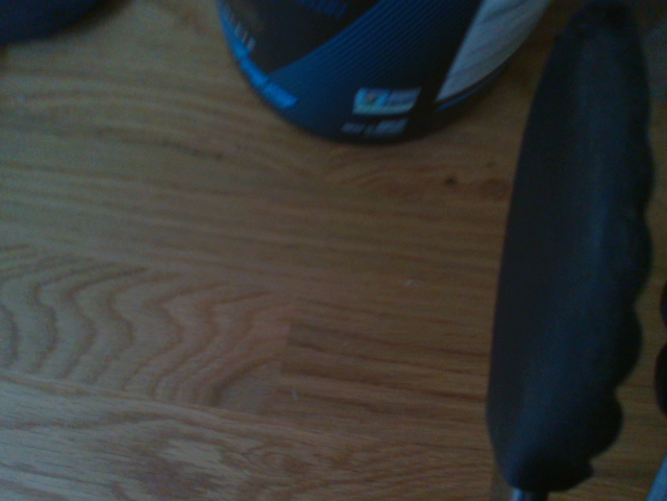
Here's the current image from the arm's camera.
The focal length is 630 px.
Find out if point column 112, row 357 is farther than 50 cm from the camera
no
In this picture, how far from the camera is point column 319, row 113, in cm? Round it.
23 cm
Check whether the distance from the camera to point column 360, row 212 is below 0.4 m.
yes
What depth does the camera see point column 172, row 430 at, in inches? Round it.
10 in
